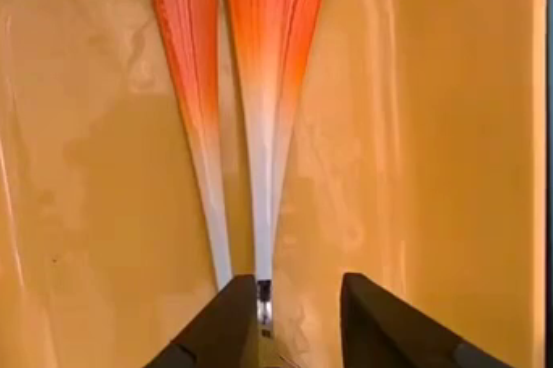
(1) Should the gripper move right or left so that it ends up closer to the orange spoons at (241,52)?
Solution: left
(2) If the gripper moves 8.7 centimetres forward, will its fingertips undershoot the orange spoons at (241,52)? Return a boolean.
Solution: false
